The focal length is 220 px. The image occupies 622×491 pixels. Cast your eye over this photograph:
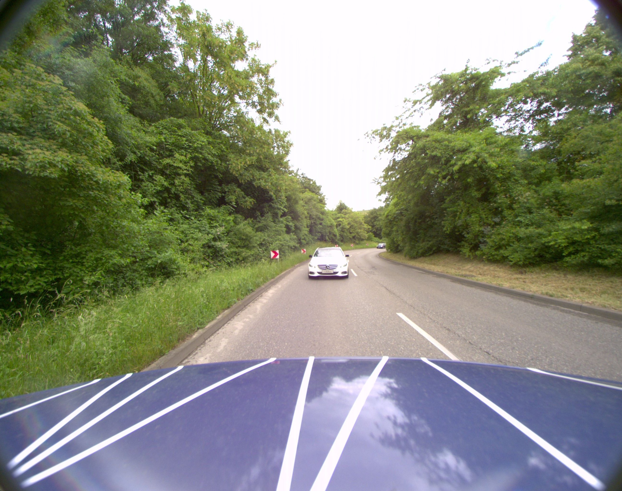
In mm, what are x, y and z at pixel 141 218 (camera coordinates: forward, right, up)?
(4822, -3761, 643)

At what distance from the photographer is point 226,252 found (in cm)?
1064

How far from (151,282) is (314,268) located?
610 cm

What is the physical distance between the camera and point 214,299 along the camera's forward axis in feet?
16.4

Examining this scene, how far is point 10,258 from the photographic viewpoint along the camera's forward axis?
3116 mm

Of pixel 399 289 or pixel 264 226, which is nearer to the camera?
pixel 399 289

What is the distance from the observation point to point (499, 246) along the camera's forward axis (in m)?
9.36

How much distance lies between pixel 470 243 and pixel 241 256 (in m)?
11.7

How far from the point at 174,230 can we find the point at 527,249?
12.9 metres

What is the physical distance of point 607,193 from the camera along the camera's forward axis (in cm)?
537

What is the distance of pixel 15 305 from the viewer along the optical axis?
363cm

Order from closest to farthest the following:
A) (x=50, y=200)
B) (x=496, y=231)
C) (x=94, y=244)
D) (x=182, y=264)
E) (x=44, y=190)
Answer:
(x=44, y=190), (x=50, y=200), (x=94, y=244), (x=182, y=264), (x=496, y=231)

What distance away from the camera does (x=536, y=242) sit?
25.8ft

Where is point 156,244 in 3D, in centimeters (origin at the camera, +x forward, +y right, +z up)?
(653, -467, 11)

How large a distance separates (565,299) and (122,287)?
11220 mm

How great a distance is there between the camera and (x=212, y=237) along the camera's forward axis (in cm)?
977

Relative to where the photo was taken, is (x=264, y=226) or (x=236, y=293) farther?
(x=264, y=226)

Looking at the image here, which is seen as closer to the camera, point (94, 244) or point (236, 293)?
point (94, 244)

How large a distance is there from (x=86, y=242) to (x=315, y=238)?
3795 cm

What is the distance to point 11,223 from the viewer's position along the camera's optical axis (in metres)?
3.22

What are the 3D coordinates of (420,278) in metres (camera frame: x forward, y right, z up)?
(10.22, 5.05, -1.43)

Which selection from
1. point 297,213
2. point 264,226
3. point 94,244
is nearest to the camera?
point 94,244

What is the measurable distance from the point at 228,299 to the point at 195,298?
82cm
